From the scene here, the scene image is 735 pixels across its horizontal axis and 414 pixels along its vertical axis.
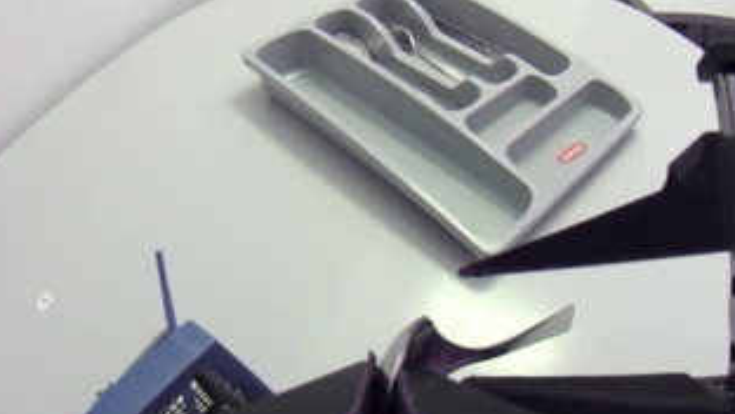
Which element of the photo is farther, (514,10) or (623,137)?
(514,10)

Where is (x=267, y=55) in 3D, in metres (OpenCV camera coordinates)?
(-0.114, -0.174, 0.586)

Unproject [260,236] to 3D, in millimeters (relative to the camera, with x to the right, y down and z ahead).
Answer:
(-98, 26, 479)

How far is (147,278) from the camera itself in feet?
1.493

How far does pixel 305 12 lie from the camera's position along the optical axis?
729mm

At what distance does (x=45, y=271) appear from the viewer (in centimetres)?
46.5

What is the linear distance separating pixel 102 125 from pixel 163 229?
208 millimetres

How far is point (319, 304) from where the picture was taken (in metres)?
0.432

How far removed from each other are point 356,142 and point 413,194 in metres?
0.073

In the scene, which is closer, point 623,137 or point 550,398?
point 550,398

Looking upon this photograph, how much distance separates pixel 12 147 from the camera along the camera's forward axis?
1.939ft

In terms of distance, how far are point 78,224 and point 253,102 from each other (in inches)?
9.50

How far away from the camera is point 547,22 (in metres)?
0.698

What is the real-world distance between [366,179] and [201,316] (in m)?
0.202

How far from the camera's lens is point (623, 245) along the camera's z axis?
12.5cm

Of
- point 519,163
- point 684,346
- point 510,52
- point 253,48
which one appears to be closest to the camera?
point 684,346

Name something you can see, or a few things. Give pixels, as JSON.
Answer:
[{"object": "organizer", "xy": [366, 128]}]

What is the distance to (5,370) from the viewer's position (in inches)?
15.55
